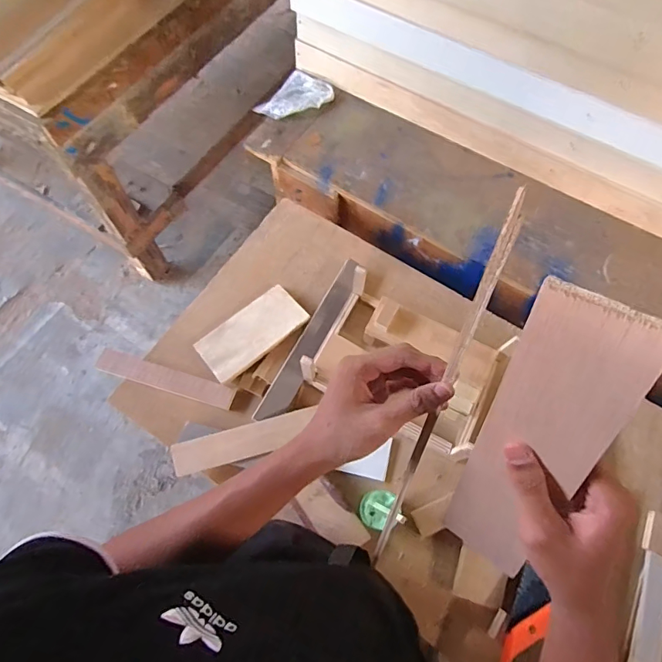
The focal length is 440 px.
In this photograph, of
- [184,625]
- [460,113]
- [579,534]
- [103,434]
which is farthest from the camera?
[103,434]

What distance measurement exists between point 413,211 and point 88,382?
1285 mm

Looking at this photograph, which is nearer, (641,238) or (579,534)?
(579,534)

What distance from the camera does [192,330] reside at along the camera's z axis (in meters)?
0.815

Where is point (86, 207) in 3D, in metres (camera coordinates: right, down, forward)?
(-0.831, -0.420, 1.507)

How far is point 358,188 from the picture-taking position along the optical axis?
928mm

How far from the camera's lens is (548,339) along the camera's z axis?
0.269 metres

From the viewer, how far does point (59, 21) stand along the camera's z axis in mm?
1065

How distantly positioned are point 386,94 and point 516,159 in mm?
309

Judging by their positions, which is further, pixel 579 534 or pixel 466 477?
pixel 466 477

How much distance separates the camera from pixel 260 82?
2123mm

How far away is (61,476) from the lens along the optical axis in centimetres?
142.5

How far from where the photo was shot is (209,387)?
756mm

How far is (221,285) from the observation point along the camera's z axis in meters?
0.862

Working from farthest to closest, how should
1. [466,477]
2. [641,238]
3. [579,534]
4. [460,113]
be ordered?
[460,113] > [641,238] > [466,477] > [579,534]

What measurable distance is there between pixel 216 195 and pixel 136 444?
102.2 centimetres

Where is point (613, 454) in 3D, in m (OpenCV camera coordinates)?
(0.473, 0.207, 0.746)

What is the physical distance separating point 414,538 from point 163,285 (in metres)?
1.383

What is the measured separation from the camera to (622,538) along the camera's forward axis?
11.48 inches

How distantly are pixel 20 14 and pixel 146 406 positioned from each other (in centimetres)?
101.9

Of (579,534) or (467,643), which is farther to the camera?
(467,643)

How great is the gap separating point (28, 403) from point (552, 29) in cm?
176.4

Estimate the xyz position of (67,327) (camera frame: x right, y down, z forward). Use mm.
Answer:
(-963, -13, 1623)
